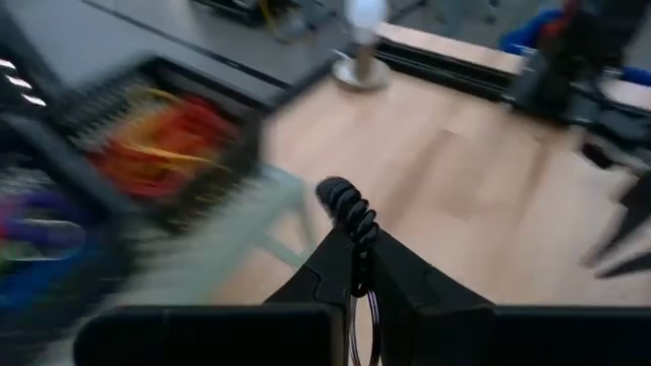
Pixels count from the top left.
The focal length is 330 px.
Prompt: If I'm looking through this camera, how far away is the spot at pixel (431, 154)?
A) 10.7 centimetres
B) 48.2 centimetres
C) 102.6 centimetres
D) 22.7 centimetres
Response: B

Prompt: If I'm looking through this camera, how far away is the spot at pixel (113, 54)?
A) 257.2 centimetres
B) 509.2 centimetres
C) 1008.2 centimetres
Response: A

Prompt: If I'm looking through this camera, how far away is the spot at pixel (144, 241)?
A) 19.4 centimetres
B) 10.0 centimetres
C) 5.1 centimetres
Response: A

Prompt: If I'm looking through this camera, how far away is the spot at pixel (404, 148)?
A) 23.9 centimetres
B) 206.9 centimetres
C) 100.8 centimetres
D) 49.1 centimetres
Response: D

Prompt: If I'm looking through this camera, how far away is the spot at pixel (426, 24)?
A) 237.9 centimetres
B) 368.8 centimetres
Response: A

